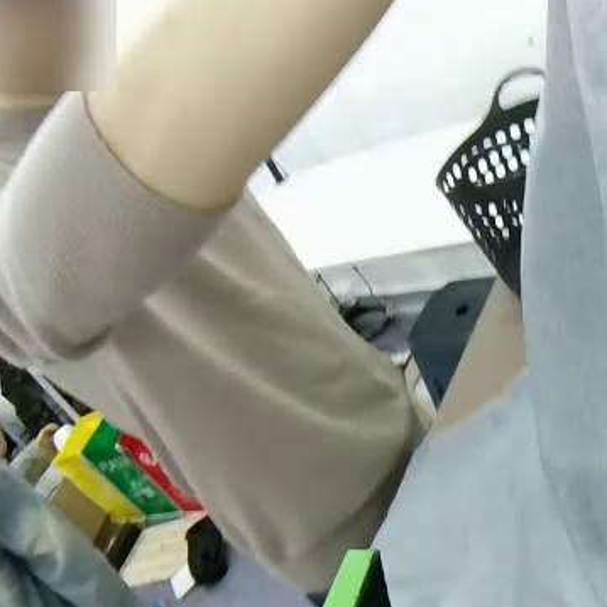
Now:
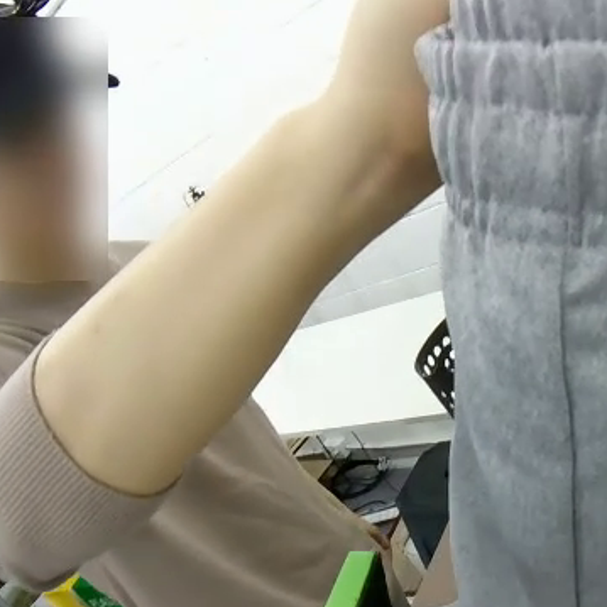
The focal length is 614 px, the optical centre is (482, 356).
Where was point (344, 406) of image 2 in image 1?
[354, 241]
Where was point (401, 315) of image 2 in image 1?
[411, 152]
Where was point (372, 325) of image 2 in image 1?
[382, 163]
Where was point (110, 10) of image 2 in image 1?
out of view
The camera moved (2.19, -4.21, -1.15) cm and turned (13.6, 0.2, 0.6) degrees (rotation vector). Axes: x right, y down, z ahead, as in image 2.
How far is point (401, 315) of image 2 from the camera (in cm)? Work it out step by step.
In image 1: (411, 152)
Lens distortion: too large to triangulate
Depth by eye ≈ 155.1 cm
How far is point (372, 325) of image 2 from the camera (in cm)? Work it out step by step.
In image 1: (382, 163)
Lens distortion: too large to triangulate
Depth by eye ≈ 157.2 cm
